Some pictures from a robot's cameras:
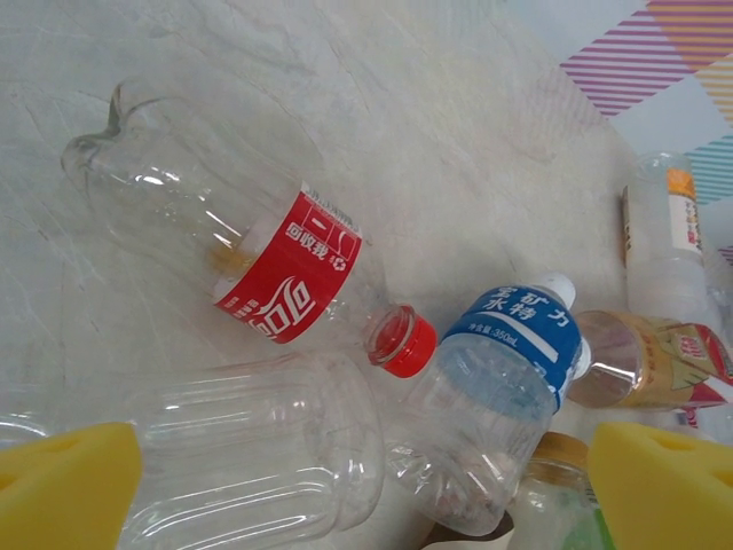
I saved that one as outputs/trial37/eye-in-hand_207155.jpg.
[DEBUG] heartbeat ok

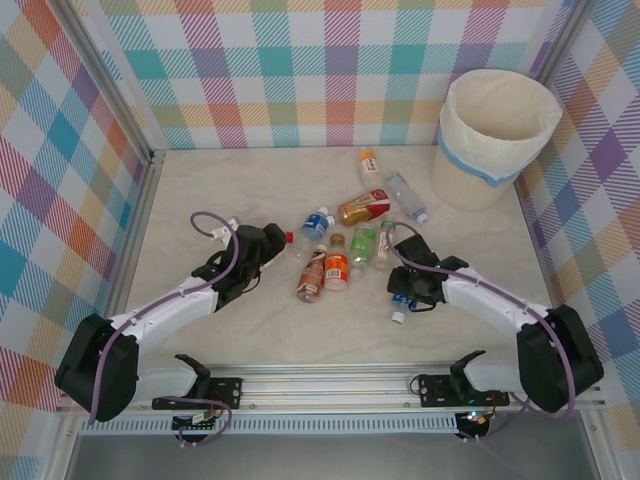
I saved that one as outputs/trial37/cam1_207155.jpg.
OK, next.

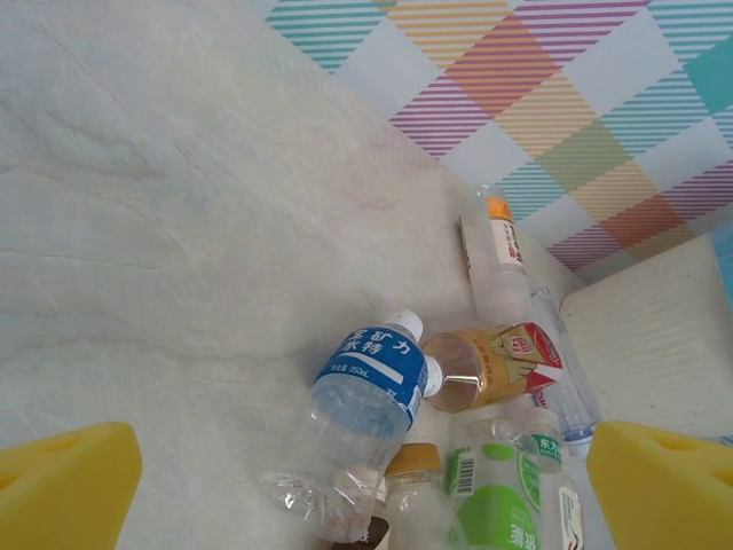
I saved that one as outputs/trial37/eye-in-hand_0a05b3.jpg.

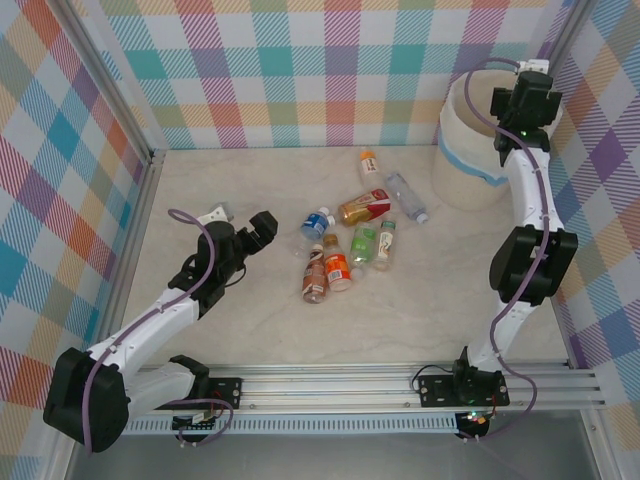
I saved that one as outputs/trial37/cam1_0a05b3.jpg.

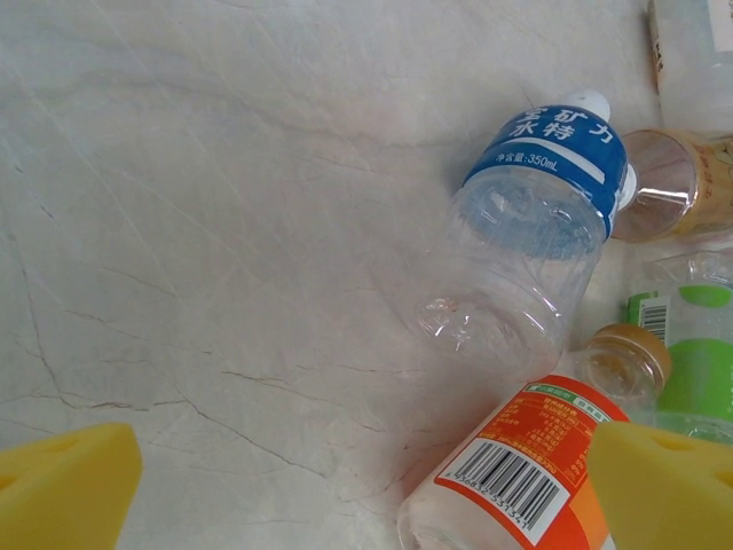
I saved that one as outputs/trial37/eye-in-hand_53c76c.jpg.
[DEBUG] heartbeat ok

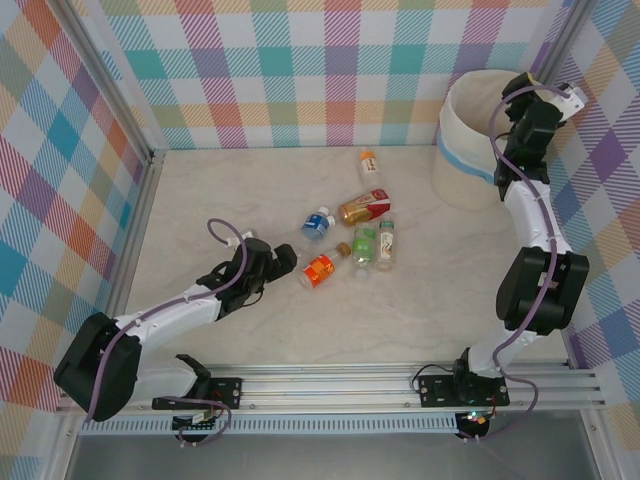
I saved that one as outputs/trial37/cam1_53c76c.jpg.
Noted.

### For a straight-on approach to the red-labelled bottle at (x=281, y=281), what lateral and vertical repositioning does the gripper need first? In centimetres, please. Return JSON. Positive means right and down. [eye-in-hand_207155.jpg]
{"right_cm": -2.8, "down_cm": -0.2}

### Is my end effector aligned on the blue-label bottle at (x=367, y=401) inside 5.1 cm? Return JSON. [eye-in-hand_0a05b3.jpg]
{"value": false}

